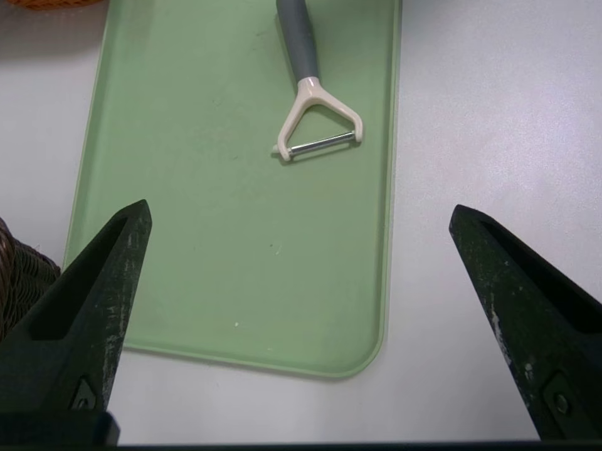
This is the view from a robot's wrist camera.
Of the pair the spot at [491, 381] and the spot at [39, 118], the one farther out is the spot at [39, 118].
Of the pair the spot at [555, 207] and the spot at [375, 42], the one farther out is the spot at [375, 42].
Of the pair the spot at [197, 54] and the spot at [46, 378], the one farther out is the spot at [197, 54].
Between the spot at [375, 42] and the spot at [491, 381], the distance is 26 cm.
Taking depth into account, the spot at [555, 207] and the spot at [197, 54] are 30 cm apart.
